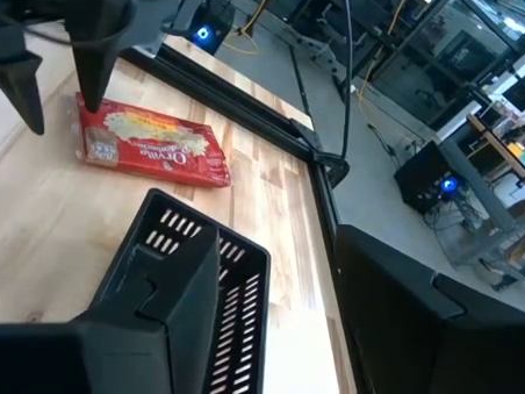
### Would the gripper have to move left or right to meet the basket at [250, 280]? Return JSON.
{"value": "left"}

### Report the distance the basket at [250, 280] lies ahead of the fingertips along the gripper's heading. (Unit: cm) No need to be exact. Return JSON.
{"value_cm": 16}

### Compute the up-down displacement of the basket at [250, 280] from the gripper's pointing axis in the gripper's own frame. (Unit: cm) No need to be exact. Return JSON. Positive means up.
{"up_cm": -13}

